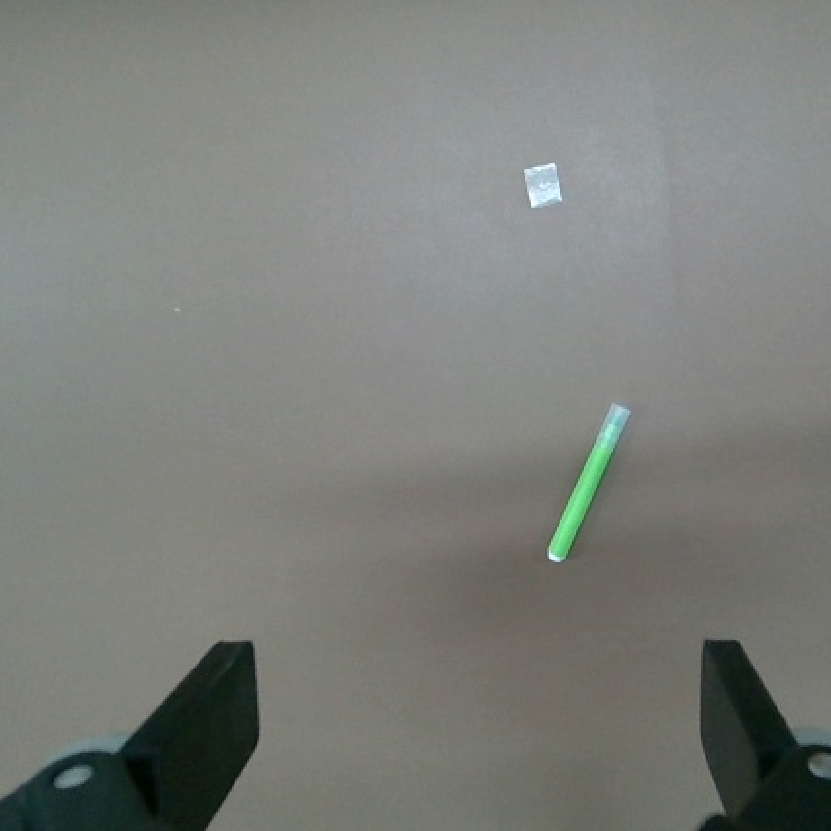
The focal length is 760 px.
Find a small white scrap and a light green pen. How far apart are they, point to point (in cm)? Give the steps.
Small white scrap: pixel (541, 178), depth ≈ 54.7 cm
Light green pen: pixel (602, 452), depth ≈ 56.4 cm
Difference in the image plane ≈ 20.6 cm
Depth difference = 56.4 - 54.7 = 1.7 cm
Straight-line distance = sqrt(difference in the image plane^2 + depth difference^2) = sqrt(20.6^2 + 1.7^2) = 20.7 cm
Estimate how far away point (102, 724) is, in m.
0.62
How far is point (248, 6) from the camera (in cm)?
54.3
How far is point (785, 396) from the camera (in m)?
0.56
